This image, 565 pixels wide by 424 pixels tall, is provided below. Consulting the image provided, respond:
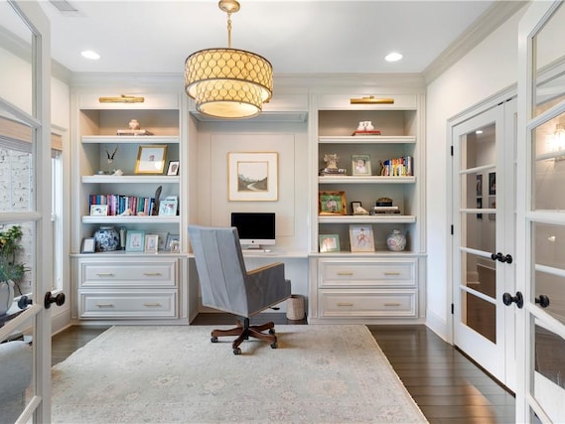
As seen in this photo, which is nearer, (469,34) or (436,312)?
(469,34)

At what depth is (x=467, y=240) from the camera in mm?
2726

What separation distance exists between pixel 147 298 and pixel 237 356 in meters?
1.33

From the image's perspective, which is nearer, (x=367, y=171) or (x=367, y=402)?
(x=367, y=402)

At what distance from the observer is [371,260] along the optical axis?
3414mm

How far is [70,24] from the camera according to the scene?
8.08 feet

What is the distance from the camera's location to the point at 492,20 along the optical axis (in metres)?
2.31

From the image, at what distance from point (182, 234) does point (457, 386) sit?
9.13 feet

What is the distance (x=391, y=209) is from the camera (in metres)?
3.59

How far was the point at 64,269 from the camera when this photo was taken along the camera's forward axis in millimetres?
3311

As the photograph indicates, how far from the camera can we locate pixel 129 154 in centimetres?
378

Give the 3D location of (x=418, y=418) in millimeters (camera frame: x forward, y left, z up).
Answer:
(1868, -793, -1203)

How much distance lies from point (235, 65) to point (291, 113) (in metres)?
1.66

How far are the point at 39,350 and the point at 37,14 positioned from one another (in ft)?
3.87

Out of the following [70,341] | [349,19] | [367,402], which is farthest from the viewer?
[70,341]

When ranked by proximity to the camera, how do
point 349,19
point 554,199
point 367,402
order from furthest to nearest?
point 349,19, point 367,402, point 554,199

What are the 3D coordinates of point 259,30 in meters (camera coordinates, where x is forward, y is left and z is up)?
(2.53, 0.18, 1.43)

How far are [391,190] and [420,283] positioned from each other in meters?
1.12

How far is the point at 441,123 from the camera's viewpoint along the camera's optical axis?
310 cm

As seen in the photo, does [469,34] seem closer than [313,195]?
Yes

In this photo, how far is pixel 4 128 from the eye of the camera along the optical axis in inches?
36.5

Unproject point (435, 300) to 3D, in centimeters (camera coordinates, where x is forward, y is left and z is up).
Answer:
(324, -155, -89)

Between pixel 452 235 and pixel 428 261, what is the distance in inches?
22.2
